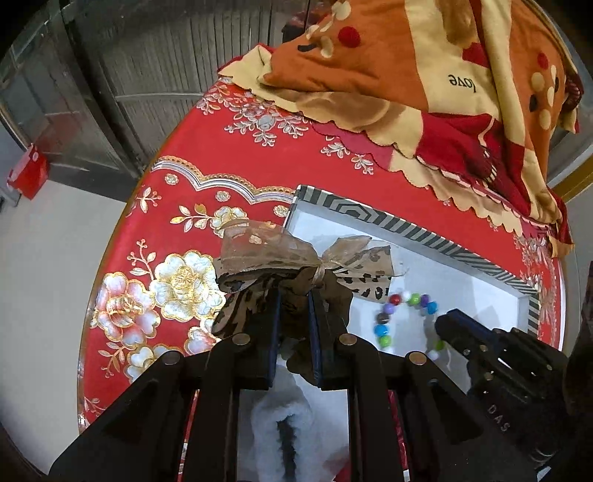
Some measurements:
**Along the viewing direction, how far away is the surface at column 227, row 314 in cm? Format: JSON**
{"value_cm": 11.9}

**how far away is the surface at column 345, row 178 from the surface at column 245, row 107
Report lengths in cm. Format: JSON**
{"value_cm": 14.2}

**Tell me how far into the scene the surface at column 245, row 107 sits, measured from the camera. Report lengths in cm. Format: JSON**
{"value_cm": 22.6}

**how far between the surface at column 227, row 314 and the surface at column 345, row 141
Report lengths in cm. Format: JSON**
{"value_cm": 20.2}

**Depth of the surface at column 345, row 141 from the viewer in cm? Format: JSON**
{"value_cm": 22.2}

**Tell me if the surface at column 337, row 225 is nearer to the camera than 10 centimeters. Format: JSON**
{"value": false}

